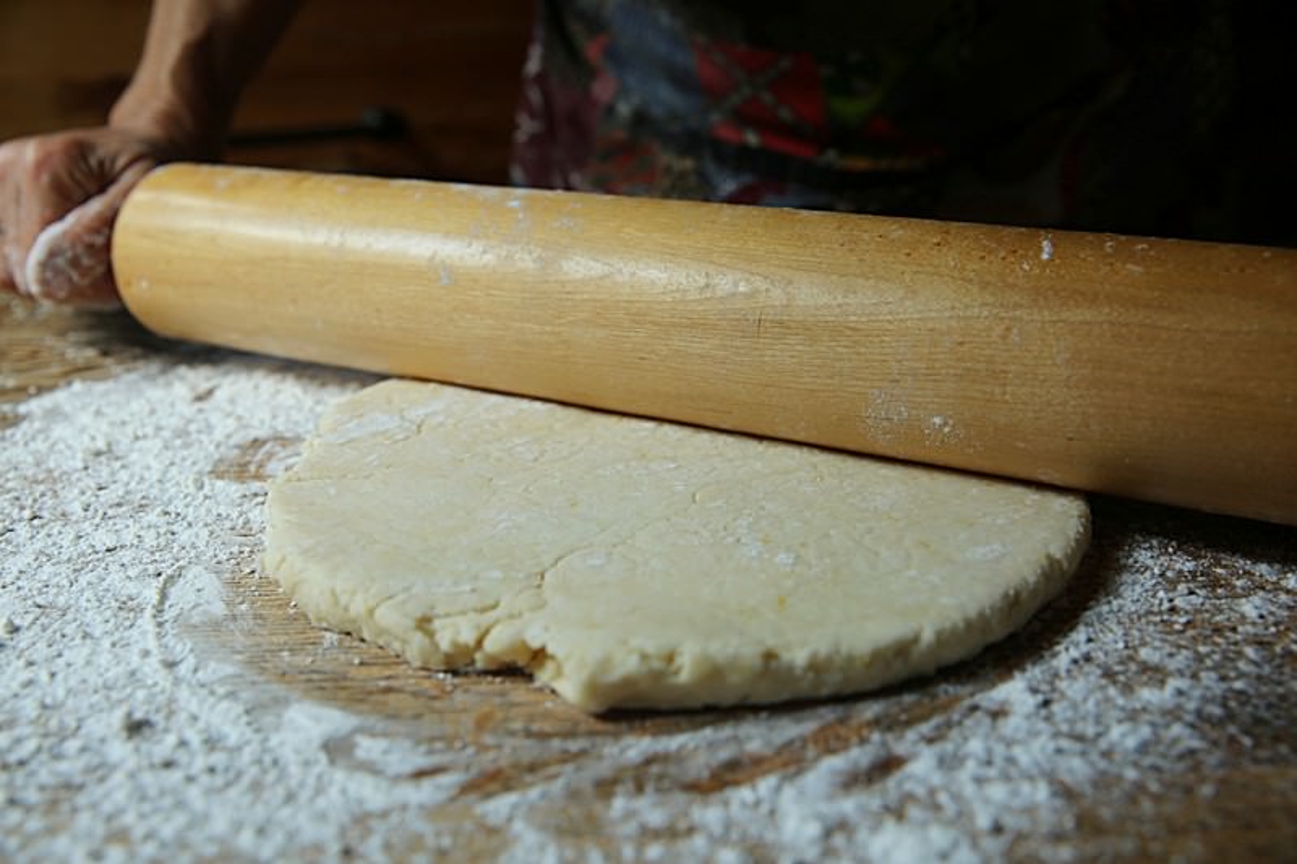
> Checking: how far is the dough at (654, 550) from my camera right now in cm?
47.0 cm.
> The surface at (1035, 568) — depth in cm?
Roughly 46.3 cm from the viewpoint.
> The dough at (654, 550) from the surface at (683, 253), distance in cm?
Around 10.0 cm, point to point.
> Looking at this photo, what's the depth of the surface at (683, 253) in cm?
52.0 cm, roughly.
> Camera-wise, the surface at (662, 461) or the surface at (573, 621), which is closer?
The surface at (573, 621) is nearer the lens.
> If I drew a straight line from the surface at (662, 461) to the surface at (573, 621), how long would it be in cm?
Around 8.4 cm.
